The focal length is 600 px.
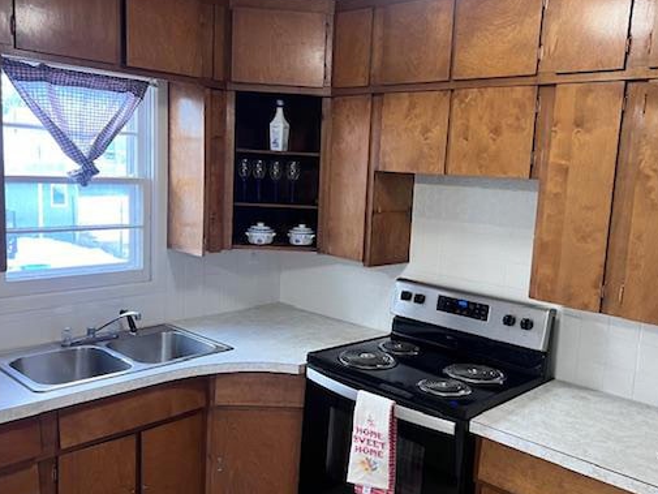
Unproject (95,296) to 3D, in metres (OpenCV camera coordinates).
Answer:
(-1.04, 0.22, 2.72)

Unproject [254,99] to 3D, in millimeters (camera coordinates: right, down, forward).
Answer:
(-371, -737, 3038)

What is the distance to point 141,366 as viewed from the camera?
7.68ft

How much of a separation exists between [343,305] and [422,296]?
1.89ft

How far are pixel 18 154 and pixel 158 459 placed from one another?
4.42 feet

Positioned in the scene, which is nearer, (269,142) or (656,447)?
(656,447)

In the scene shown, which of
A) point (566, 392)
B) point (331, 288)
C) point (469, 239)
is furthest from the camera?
point (331, 288)

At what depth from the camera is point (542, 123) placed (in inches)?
82.2

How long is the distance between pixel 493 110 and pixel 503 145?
0.14m

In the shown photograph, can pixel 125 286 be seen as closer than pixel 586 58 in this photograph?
No

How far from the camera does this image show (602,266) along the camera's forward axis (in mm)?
1968

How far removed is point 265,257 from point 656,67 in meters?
2.15

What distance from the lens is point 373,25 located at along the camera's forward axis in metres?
2.56

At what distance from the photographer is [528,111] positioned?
2113 mm

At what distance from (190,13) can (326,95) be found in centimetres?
67

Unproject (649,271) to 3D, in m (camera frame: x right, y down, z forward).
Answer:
(1.00, 0.08, 1.86)

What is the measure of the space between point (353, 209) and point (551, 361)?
41.6 inches

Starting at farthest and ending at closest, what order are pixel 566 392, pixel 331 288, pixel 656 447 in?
1. pixel 331 288
2. pixel 566 392
3. pixel 656 447

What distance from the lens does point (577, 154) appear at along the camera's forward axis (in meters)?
2.00

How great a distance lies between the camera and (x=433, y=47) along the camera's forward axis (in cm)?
237

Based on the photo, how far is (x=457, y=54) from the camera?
2.29 meters

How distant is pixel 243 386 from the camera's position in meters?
2.48
